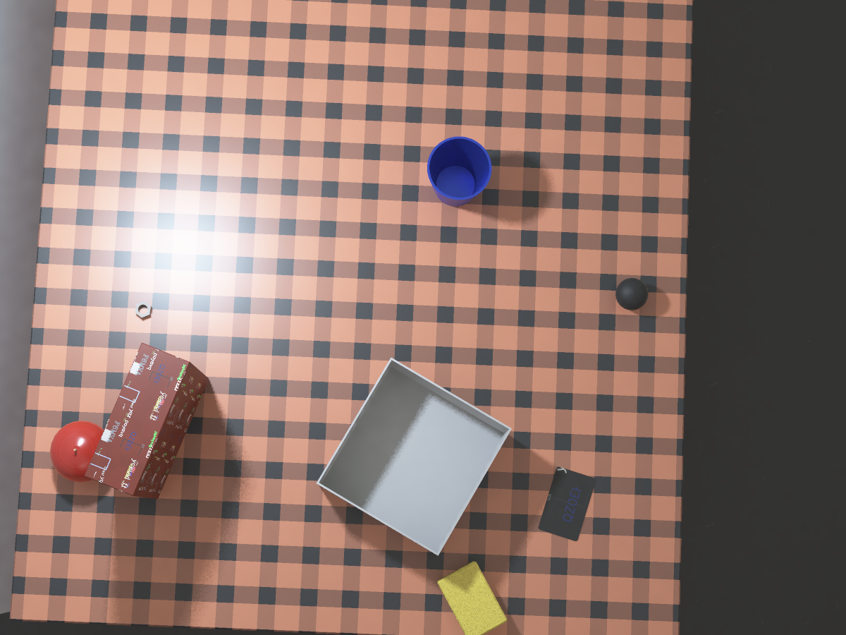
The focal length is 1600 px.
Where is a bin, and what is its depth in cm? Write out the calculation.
Location: (414, 456)
Opposite edges: (377, 519), (451, 393)
Size in pixels = sqrt((451 - 377)^2 + (519 - 393)^2) = 146 px
Physical size: about 19.0 cm
Depth = focal length * physical size / size in pixels = 1600 * 19.0 / 146 = 208.2 cm
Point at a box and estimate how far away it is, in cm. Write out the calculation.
Location: (147, 423)
Opposite edges: (120, 490), (176, 356)
Size in pixels = sqrt((176 - 120)^2 + (490 - 356)^2) = 145 px
Physical size: about 16.9 cm
Depth = focal length * physical size / size in pixels = 1600 * 16.9 / 145 = 186.5 cm
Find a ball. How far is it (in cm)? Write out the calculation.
Location: (632, 293)
Opposite edges: (615, 294), (648, 294)
Size in pixels = 648 - 615 = 33 px
Physical size: about 4.2 cm
Depth = focal length * physical size / size in pixels = 1600 * 4.2 / 33 = 203.6 cm
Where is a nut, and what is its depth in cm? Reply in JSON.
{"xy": [146, 313], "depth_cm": 210.1}
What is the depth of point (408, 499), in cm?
208.7
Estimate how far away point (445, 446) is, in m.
2.098
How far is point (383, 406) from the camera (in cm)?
210.2
